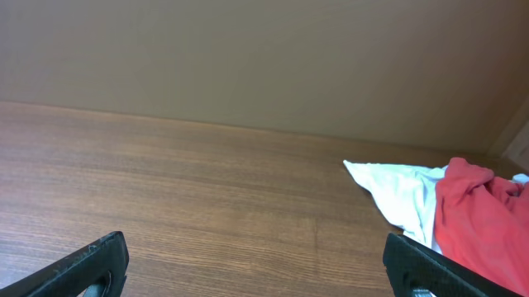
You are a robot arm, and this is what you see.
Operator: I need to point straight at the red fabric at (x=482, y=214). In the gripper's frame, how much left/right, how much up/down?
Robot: right: 315 millimeters, down: 174 millimeters
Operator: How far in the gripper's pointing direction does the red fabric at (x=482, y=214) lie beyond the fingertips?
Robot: 238 millimeters
